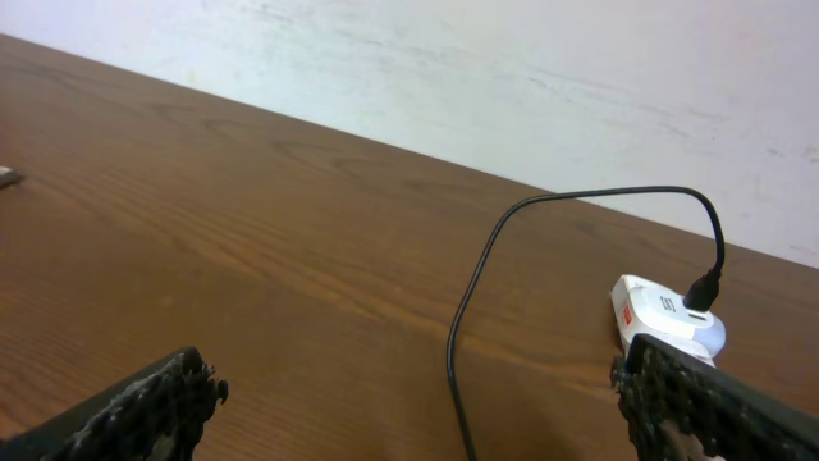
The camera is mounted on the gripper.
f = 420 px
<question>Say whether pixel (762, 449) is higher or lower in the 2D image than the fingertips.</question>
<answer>lower</answer>
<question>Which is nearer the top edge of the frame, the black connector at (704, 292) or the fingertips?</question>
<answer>the black connector at (704, 292)</answer>
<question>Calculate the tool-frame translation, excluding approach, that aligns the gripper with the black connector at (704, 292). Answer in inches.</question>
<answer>8.9 inches right, then 4.1 inches down</answer>
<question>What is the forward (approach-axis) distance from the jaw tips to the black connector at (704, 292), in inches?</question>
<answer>around 7.7 inches</answer>
